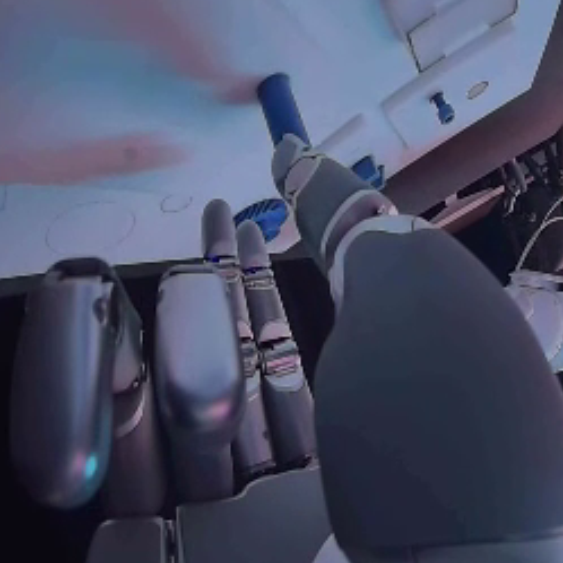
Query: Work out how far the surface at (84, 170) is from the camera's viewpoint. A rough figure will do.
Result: 0.14 m or so.
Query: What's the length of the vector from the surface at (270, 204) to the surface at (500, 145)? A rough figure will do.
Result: Looks like 0.44 m.
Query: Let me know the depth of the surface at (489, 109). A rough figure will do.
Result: Its depth is about 0.26 m.
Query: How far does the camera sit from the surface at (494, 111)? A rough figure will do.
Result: I'd say 0.28 m.
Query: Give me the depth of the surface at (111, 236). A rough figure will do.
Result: Its depth is about 0.21 m.
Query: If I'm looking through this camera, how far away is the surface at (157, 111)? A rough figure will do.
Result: 0.13 m or so.
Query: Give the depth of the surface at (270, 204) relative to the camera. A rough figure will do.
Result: I'd estimate 0.27 m.
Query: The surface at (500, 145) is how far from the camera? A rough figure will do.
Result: I'd say 0.42 m.
